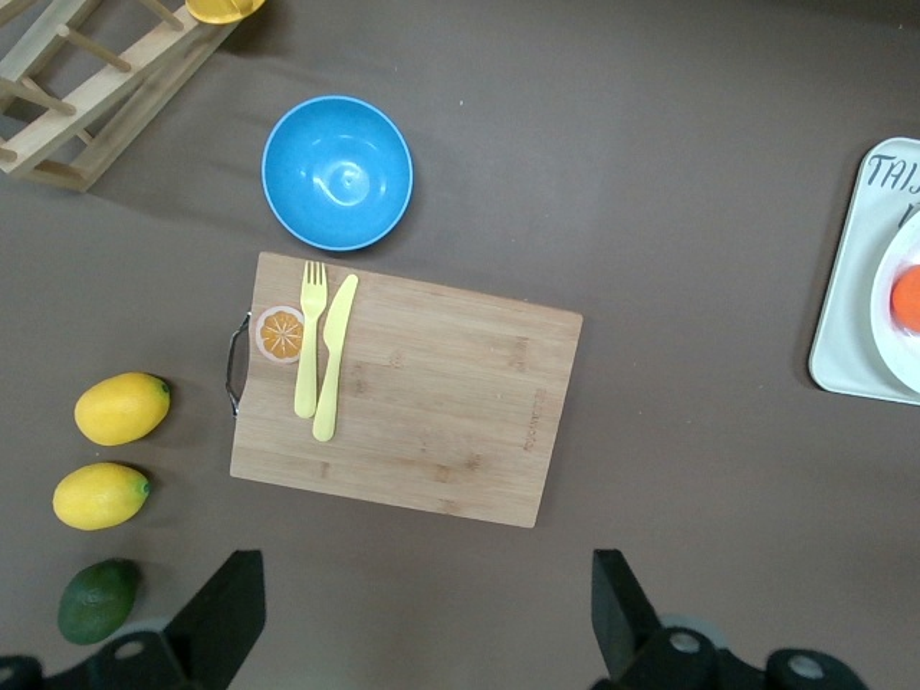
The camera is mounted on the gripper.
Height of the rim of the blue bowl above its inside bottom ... 1.5 inches
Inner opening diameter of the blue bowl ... 5.0 inches
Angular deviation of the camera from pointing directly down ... 9 degrees
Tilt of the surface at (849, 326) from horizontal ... 1 degree
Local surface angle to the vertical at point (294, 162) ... 44 degrees
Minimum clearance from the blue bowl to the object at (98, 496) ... 11.6 inches
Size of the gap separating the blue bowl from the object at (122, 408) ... 8.0 inches
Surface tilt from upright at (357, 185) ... 88 degrees
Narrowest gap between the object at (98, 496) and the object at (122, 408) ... 1.2 inches
